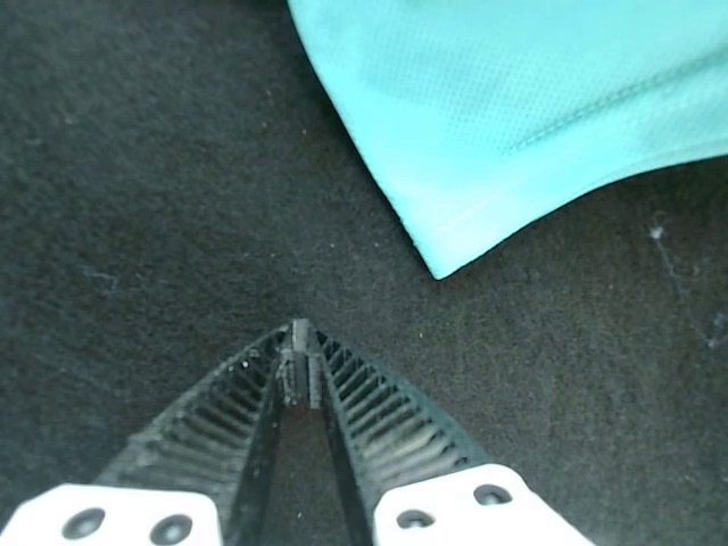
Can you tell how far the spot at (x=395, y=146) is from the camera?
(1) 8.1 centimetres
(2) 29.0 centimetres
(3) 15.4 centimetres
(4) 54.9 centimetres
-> 3
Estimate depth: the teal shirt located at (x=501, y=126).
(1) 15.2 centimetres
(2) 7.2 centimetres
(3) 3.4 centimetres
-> 1
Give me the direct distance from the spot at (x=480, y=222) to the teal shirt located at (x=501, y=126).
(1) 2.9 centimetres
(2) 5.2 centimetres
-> 1
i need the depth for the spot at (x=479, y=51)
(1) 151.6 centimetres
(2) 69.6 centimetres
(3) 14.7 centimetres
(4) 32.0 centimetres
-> 3
